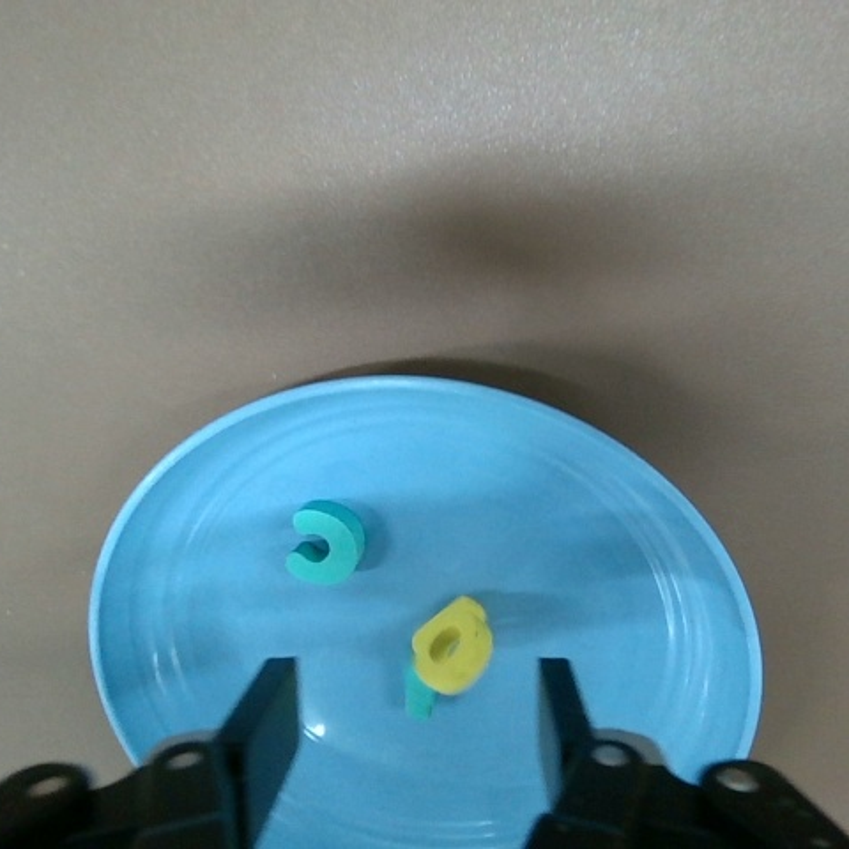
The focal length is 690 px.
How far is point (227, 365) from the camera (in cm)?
19.3
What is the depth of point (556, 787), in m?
0.12
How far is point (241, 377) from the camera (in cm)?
19.4
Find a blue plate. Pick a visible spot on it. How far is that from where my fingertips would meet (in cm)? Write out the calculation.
Where the fingertips would meet: pixel (417, 691), depth ~ 16.4 cm
Blue plate: pixel (487, 496), depth ~ 19.5 cm
Forward = object depth - fingertip depth = 19.5 - 16.4 = 3.1 cm
Right of the fingertips ~ 1.8 cm
Down from the fingertips ~ -4.4 cm
Straight-line distance = sqrt(forward**2 + right**2 + down**2) = sqrt(3.1**2 + 1.8**2 + (-4.4)**2) = 5.7 cm
